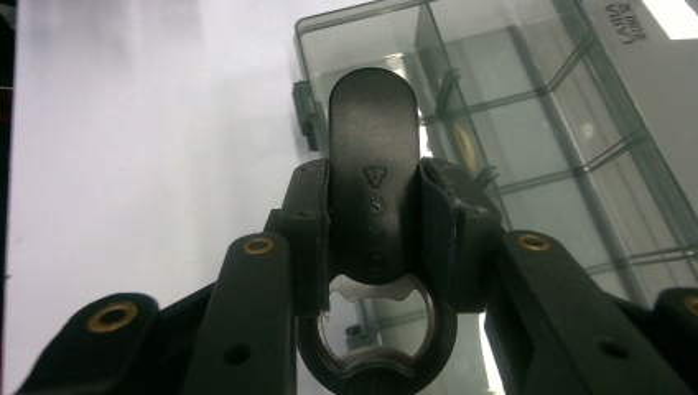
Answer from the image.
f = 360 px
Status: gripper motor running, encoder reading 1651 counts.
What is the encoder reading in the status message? The encoder reading is 1651 counts.
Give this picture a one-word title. Grasped
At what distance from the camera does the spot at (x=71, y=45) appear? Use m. 0.238
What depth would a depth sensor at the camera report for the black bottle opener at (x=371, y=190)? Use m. 0.091
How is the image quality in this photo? Slightly soft and grainy
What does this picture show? A black gripper holds a black bottle opener above a white surface, next to a clear plastic box divided into compartments.
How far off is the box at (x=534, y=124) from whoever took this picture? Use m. 0.195
